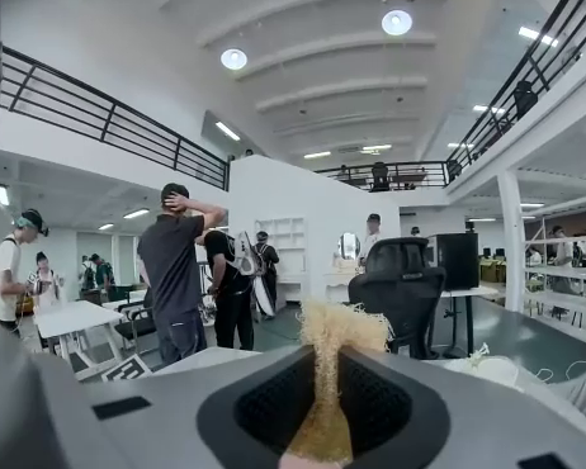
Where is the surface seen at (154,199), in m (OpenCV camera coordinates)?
(-2.754, -0.716, 3.471)

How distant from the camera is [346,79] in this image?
4099 millimetres

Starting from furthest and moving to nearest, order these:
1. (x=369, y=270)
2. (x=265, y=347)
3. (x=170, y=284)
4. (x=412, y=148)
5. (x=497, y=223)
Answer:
(x=412, y=148) → (x=497, y=223) → (x=265, y=347) → (x=170, y=284) → (x=369, y=270)

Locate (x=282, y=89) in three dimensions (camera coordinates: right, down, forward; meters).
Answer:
(-0.417, -3.932, 4.619)

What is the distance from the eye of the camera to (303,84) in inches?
173.41

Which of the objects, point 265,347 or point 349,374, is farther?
point 265,347

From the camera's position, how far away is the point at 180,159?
356.7 cm

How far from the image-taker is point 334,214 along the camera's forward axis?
12.003ft

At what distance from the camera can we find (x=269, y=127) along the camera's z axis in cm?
602.3

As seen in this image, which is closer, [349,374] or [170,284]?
[349,374]

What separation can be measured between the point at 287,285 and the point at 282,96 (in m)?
5.027

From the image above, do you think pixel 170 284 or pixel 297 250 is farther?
pixel 297 250

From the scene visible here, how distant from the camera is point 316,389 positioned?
91mm

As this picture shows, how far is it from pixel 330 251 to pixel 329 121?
4369 millimetres

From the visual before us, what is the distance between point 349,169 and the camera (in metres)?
5.112

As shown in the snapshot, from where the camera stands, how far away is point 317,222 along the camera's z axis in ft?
12.196

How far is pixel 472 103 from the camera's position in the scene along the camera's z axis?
8.850ft

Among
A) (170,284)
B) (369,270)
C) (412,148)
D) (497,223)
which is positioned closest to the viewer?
(369,270)

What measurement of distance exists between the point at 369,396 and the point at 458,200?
206.64 inches

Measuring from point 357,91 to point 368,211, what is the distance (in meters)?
3.572

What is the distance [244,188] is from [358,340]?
4.433 m

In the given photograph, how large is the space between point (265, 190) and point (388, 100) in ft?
14.233

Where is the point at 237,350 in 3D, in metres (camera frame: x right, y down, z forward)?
(-0.241, 0.468, 0.704)
